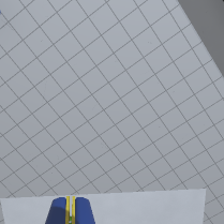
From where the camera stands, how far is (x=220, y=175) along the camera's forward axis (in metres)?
0.44

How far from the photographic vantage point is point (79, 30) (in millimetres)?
367

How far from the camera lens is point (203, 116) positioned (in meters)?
0.41

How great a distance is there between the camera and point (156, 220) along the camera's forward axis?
454mm

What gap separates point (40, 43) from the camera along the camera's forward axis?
0.37 m

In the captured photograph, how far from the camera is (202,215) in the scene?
45.6 cm

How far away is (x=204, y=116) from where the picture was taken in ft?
1.34
